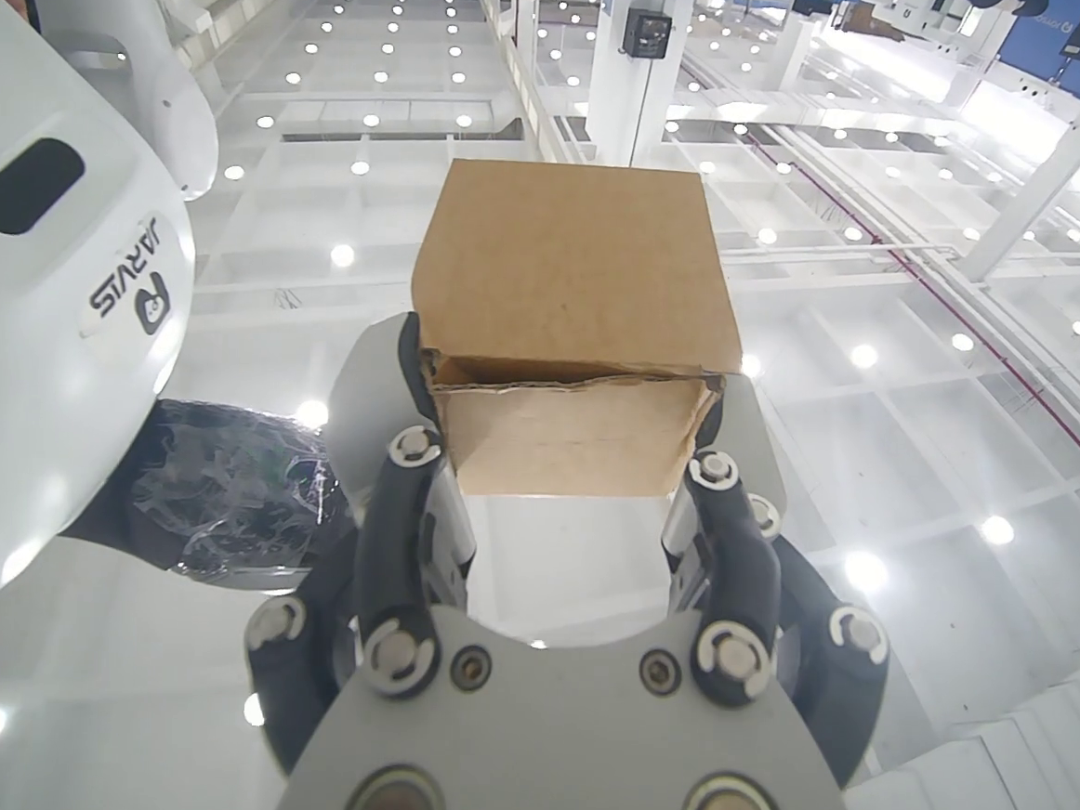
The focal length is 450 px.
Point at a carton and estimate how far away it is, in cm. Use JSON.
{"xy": [581, 342], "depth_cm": 9.8}
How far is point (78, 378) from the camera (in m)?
0.196
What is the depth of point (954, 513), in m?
5.905
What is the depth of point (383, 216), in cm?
753.6
